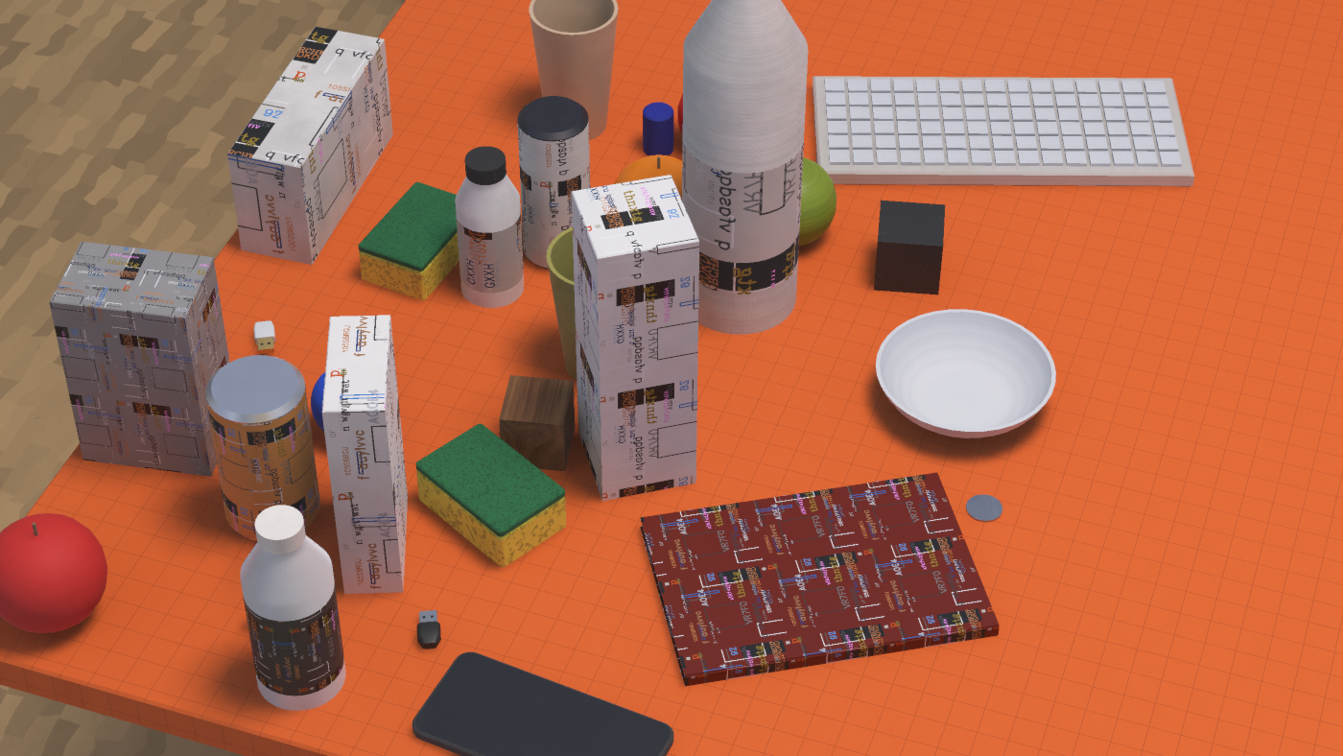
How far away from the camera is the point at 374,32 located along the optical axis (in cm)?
347.4

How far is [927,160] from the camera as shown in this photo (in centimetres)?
207.7

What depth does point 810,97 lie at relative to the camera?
216.5 cm

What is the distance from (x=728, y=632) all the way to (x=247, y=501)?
0.340m

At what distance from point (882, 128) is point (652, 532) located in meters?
0.483

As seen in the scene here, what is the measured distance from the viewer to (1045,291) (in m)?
1.987

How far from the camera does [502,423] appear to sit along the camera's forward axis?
1819 mm

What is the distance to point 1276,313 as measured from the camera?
6.462 ft

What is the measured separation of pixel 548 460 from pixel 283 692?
0.274m

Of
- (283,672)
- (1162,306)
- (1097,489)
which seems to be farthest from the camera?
(1162,306)

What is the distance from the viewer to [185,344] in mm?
1752

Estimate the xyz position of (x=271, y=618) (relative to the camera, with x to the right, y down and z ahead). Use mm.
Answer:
(-250, 151, 1623)

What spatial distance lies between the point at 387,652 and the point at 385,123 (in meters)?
0.547

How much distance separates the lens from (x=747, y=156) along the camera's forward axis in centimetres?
183.4

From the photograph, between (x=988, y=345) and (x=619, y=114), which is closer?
(x=988, y=345)

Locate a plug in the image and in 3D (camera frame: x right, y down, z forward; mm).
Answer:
[429, 629], at (-161, 167, 1722)

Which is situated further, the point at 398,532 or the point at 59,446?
the point at 59,446

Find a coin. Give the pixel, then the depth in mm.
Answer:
(984,507), 1816 mm

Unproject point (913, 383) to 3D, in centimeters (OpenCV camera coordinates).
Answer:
(17.8, 0.4, 190.4)
